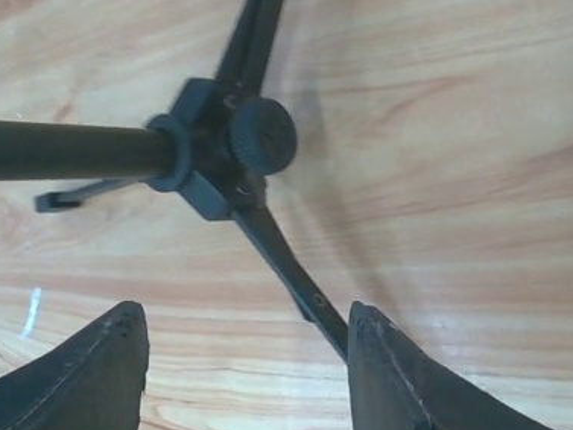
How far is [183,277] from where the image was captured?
25.5 cm

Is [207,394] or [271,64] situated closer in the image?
[271,64]

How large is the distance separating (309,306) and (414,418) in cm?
11.1

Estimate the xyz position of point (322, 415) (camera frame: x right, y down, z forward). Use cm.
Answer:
(1.2, 6.7, 21.7)

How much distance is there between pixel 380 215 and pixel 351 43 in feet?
0.18

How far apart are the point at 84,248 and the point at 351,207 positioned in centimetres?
14.3

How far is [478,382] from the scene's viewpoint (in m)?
0.18

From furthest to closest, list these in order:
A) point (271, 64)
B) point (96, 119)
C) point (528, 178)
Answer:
point (96, 119)
point (271, 64)
point (528, 178)

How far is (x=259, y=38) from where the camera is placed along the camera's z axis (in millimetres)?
185

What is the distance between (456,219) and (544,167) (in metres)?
0.03

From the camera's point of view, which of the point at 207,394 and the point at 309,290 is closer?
the point at 309,290

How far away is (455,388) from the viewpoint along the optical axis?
0.304ft

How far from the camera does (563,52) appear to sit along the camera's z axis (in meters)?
0.17

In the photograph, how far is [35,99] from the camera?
1.019ft

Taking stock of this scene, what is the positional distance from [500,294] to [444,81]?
0.201ft

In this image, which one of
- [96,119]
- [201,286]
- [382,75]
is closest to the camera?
[382,75]

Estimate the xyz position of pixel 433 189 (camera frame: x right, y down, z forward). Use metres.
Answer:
(0.042, -0.007, 0.190)

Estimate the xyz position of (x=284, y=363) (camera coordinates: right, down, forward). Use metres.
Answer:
(-0.001, 0.052, 0.225)

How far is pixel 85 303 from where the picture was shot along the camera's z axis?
11.57 inches

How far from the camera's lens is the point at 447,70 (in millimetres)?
186

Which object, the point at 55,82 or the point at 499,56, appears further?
the point at 55,82

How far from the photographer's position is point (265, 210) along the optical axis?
0.609 feet

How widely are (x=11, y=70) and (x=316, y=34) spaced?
18.3 cm
